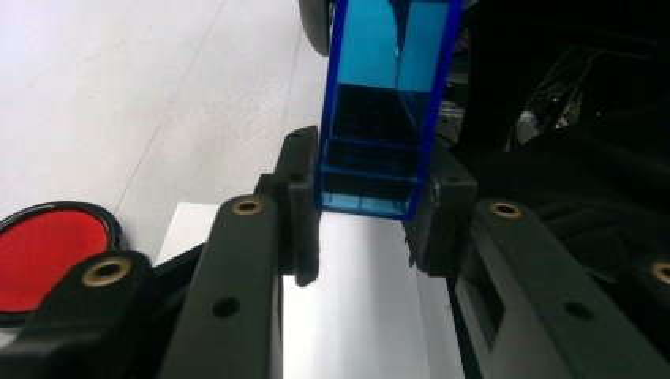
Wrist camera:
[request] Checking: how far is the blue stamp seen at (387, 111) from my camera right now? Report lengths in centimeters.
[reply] About 9.3 cm
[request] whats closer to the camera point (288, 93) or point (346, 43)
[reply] Point (346, 43)
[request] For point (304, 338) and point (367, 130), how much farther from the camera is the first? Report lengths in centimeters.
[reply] About 7.9 cm
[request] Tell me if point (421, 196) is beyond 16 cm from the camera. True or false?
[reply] False
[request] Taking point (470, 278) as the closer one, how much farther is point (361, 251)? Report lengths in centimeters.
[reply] About 12.5 cm
